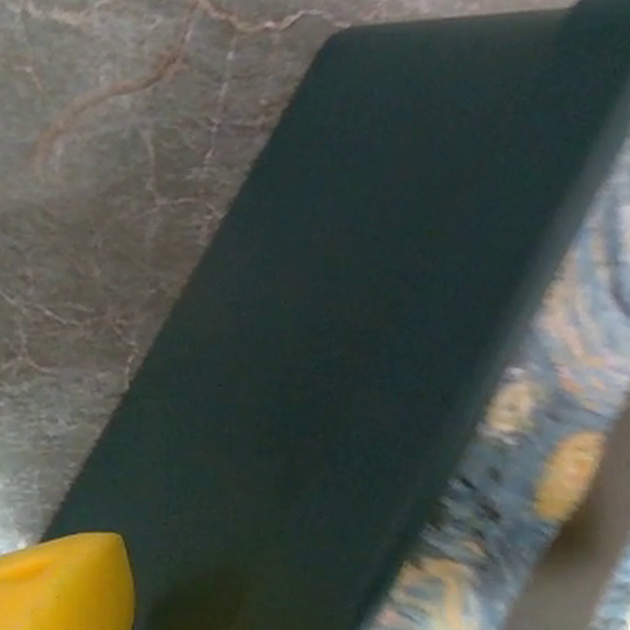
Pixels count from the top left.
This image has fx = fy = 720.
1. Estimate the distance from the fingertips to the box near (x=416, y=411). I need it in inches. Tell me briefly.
Straight-line range from the fingertips to the box near (x=416, y=411): 1in.
